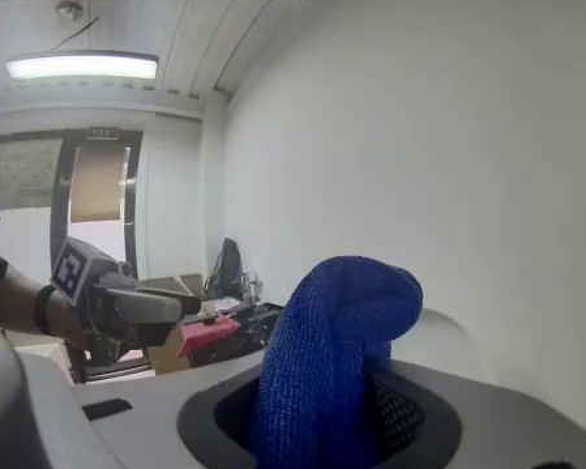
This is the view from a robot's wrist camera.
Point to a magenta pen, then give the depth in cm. no magenta pen in this image
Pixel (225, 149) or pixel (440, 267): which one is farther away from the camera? pixel (225, 149)
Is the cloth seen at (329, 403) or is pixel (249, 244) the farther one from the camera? pixel (249, 244)
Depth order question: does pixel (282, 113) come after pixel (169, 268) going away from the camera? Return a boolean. false
